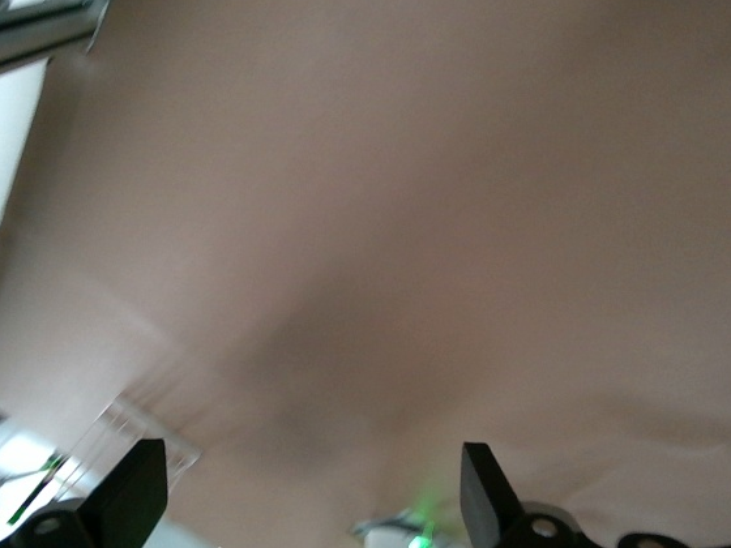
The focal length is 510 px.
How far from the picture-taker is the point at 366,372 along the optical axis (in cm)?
79.8

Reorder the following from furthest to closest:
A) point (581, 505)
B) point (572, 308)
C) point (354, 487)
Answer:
point (354, 487) > point (581, 505) > point (572, 308)

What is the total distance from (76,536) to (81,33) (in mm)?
610

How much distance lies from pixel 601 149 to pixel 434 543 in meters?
0.888

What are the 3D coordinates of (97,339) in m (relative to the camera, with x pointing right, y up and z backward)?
(-0.521, -0.128, -0.964)

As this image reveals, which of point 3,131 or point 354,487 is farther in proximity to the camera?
point 354,487

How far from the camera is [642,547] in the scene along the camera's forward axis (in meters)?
0.098

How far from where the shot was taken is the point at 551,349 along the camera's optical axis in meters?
0.668

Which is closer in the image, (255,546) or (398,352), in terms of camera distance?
(398,352)

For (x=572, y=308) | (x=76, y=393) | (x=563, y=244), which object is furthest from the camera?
(x=76, y=393)

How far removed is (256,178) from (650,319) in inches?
19.90

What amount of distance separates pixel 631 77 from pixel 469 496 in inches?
17.63

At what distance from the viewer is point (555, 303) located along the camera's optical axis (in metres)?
0.624

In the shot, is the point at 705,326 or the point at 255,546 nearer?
the point at 705,326

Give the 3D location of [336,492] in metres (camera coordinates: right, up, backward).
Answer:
(-0.062, -0.458, -1.058)

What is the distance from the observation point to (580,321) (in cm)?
63.0

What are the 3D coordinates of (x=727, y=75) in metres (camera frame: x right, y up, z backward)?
(0.310, 0.171, -0.435)

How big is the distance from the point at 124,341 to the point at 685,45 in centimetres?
94.5

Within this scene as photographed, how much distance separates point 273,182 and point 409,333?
0.929 feet

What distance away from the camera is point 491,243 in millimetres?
597

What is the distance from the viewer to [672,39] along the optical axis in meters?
0.429

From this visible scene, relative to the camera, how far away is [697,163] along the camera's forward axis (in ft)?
1.587

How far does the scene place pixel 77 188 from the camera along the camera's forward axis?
733 mm
